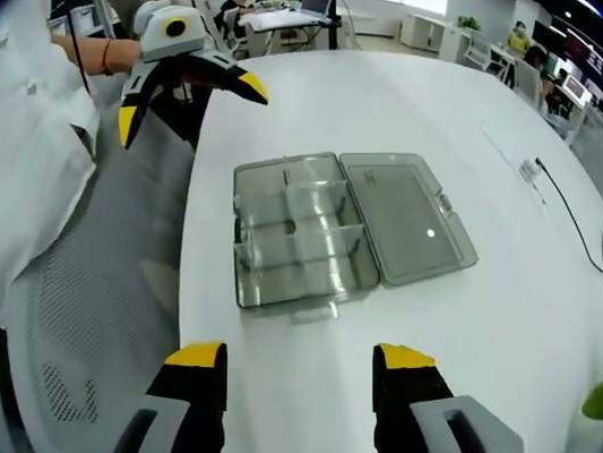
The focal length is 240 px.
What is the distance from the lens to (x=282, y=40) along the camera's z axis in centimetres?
311.3

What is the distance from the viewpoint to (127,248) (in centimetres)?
21.2

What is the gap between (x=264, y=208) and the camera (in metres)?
0.252

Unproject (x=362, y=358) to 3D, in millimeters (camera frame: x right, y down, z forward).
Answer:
(55, 118, 186)

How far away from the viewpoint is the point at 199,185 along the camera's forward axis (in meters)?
0.314

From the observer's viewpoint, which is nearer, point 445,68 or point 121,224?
point 121,224

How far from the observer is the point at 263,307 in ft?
0.577

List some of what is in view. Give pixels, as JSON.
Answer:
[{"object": "open plastic box", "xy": [296, 232]}]

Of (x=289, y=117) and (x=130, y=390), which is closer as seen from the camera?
(x=130, y=390)

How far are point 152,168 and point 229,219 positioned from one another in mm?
142

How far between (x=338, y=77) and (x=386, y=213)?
438mm

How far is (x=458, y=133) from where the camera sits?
0.371 meters

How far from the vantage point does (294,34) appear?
3.080 m

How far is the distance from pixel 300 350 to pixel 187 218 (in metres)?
0.210

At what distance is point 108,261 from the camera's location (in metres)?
0.184

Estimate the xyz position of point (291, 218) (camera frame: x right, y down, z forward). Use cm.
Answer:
(-1.2, -1.0, 27.1)

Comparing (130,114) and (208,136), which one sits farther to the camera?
(208,136)

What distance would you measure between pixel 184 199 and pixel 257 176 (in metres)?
0.136
